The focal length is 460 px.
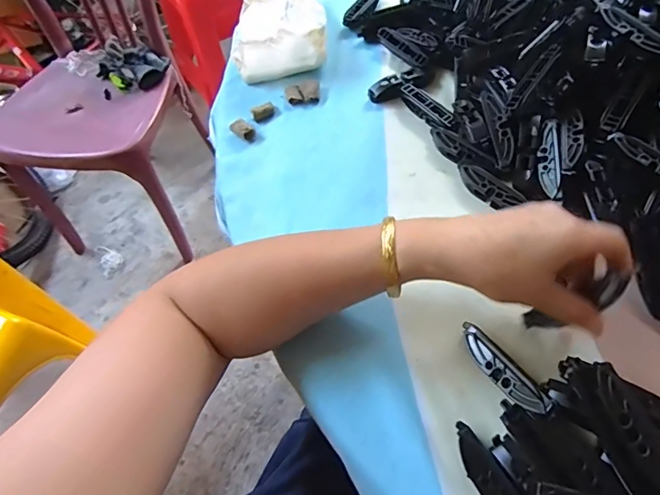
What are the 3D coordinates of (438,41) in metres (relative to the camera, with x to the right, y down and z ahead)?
(0.120, -0.228, 0.476)

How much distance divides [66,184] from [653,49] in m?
1.825

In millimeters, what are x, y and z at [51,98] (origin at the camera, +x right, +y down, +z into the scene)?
(-708, -391, 1265)

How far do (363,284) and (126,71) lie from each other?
1136 millimetres

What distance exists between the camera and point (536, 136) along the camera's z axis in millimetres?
373

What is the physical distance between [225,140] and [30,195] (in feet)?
4.448

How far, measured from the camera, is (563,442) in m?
0.285

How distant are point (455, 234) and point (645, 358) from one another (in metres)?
0.176

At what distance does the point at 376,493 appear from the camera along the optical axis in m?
0.316

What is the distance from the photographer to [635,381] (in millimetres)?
305

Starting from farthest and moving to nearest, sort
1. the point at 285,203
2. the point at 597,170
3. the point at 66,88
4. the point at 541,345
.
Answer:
the point at 66,88
the point at 285,203
the point at 597,170
the point at 541,345

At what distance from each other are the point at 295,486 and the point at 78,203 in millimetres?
1547

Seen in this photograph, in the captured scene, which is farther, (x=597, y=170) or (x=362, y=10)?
(x=362, y=10)

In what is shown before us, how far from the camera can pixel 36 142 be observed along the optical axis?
1168mm

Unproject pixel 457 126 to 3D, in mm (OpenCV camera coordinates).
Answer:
(127, -120, 432)

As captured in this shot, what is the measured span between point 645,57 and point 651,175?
0.353ft

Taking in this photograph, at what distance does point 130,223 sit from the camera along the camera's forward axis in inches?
62.36

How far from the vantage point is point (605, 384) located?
25.8 centimetres

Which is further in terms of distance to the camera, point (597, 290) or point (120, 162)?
point (120, 162)

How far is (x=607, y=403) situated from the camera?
10.01 inches

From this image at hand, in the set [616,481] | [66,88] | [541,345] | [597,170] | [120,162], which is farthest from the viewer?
[66,88]

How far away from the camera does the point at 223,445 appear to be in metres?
1.147

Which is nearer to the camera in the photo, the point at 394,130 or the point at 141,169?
the point at 394,130
